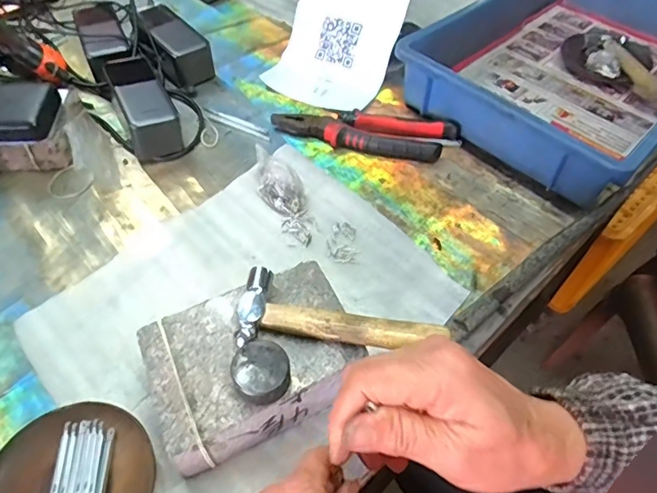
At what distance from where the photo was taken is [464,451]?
0.220 m

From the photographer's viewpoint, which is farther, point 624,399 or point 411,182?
point 411,182

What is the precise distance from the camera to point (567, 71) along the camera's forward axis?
2.315 feet

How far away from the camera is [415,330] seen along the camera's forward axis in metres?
0.349

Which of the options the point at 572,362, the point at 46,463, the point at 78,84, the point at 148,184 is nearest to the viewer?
the point at 46,463

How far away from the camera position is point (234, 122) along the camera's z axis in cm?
60.9

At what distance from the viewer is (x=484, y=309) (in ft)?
1.427

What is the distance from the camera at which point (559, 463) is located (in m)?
0.235

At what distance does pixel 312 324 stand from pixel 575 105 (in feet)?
1.679

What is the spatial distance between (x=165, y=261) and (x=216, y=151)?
0.578 ft

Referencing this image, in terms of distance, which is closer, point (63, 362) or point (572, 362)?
point (63, 362)

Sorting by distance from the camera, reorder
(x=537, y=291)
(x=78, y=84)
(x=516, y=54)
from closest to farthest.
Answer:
(x=537, y=291)
(x=78, y=84)
(x=516, y=54)

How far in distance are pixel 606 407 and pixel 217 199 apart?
398 millimetres

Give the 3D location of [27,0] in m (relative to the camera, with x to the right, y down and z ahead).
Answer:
(-0.444, -0.364, 0.726)

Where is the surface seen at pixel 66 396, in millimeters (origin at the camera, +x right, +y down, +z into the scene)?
(-206, 118, 386)

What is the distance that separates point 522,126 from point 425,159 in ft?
0.361

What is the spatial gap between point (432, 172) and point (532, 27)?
0.417 metres

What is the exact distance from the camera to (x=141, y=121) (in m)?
0.526

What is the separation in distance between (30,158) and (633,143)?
27.28 inches

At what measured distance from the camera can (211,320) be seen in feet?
1.207

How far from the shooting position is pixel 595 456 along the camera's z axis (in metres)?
0.242

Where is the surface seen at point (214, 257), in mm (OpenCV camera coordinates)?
(-108, 10, 467)
